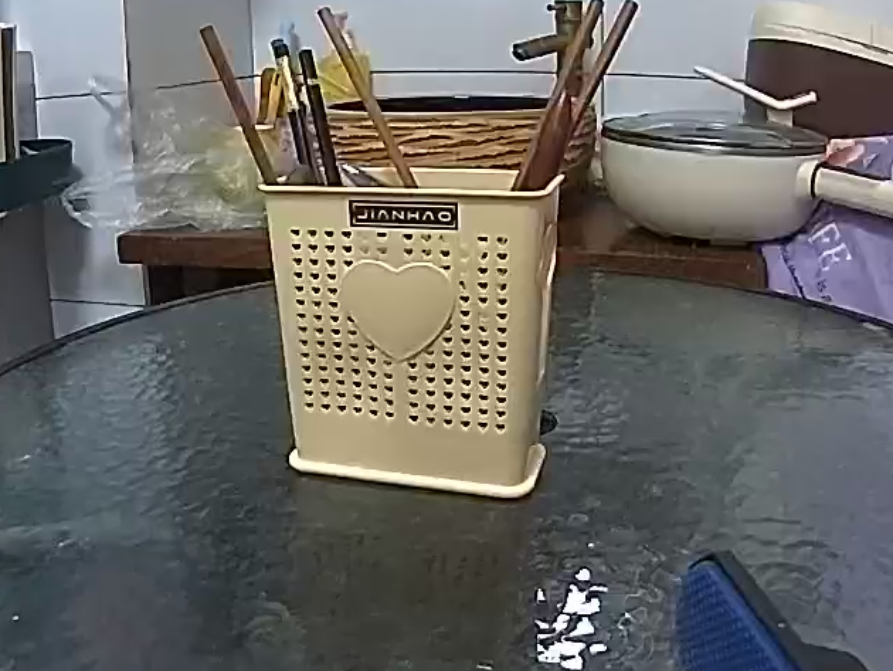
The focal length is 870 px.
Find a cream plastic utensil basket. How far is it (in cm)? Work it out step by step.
Pixel: (414, 304)
Endpoints: (281, 322), (546, 336)
Size in the image = √((546 - 281)² + (336 - 322)²) = 265 px
True size ≈ 13.4 cm
Depth = focal length × true size / size in the image = 870 × 13.4 / 265 = 44.0 cm
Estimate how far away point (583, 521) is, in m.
0.41
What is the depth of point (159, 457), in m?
0.50
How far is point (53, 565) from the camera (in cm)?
39.0
